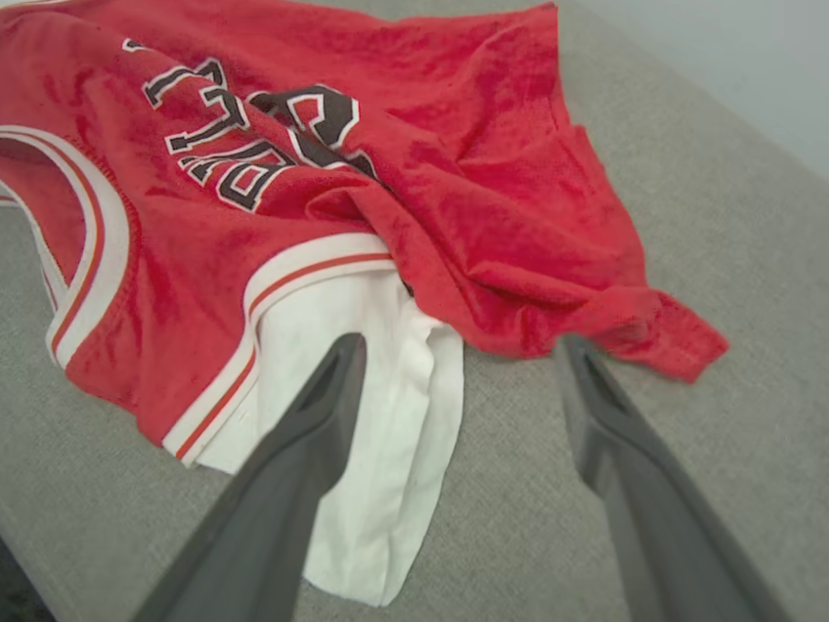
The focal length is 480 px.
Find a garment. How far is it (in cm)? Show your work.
Position in the image: (264, 155)
Edges: (59, 365), (552, 8)
Span in pixels = sqrt((552 - 59)**2 + (365 - 8)**2) = 609 px
Real span ~ 33.5 cm
Depth = focal length * real span / span in pixels = 480 * 33.5 / 609 = 26.4 cm
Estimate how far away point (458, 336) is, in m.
0.226
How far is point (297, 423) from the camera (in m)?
0.083
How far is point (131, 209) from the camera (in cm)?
23.5
